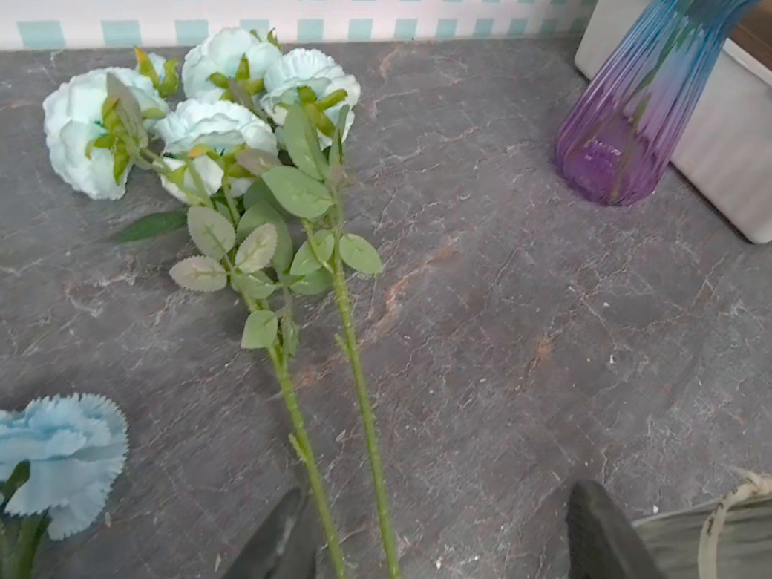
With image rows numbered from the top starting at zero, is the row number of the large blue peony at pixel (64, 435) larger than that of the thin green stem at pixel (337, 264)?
Yes.
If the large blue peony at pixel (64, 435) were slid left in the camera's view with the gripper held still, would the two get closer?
No.
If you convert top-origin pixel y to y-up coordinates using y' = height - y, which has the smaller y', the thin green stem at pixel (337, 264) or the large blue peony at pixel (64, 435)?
The large blue peony.
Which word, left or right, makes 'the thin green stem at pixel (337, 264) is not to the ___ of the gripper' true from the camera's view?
Right.
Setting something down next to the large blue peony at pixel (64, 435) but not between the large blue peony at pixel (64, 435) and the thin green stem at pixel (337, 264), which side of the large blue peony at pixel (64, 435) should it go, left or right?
Left.
